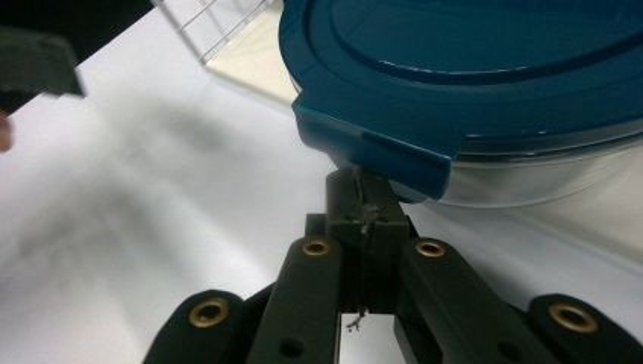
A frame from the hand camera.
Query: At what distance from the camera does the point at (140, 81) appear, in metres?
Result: 0.311 m
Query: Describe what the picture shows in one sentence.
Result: A black gripper is next to the locking flap of a clear container with a blue lid, over a white surface with part of a white wire rack behind.
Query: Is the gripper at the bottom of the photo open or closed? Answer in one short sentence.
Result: The gripper is closed.
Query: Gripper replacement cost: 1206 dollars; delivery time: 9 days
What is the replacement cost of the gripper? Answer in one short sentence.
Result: The gripper's replacement cost is 1206 dollars.
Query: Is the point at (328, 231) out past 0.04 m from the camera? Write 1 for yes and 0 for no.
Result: 1
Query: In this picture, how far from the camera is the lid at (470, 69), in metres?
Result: 0.086 m
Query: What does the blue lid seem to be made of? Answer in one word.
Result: Plastic
